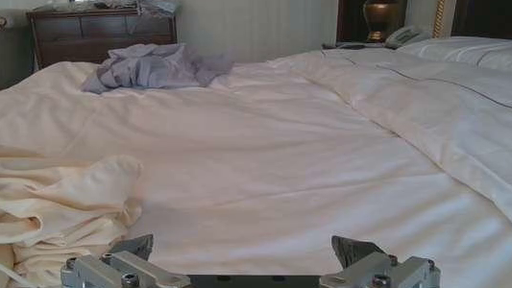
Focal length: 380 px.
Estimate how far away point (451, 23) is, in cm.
209.1
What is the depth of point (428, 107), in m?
0.694
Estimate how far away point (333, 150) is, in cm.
63.3
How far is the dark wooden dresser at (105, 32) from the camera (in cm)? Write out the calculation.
Actual size: about 111.8 cm
Edge pixels: (35, 39), (174, 27)
Size in pixels = sqrt((174 - 35)^2 + (39 - 27)^2) = 140 px
Distance from the camera = focal length * actual size / size in pixels = 380 * 111.8 / 140 = 303.5 cm
